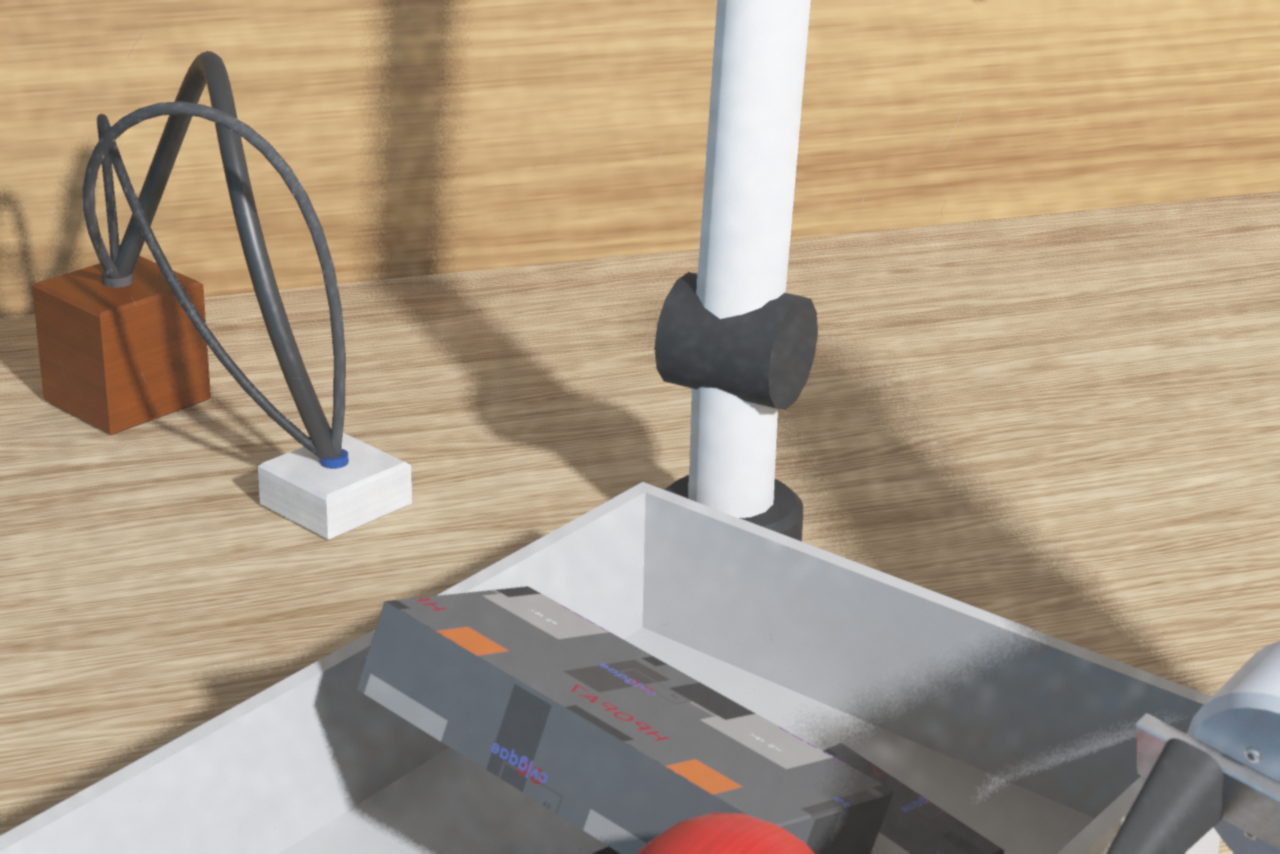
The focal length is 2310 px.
- the depth at the spot at (338, 441)? Use metres.
- 1.185 m
- Of the spot at (1083, 354) and the box located at (604, 724), which has the smaller depth?
- the box located at (604, 724)
- Has the spot at (518, 852) got more than 2 m of space between it and the camera?
- nope
- Report the depth value at the spot at (861, 549). Use metres.
- 1.175 m
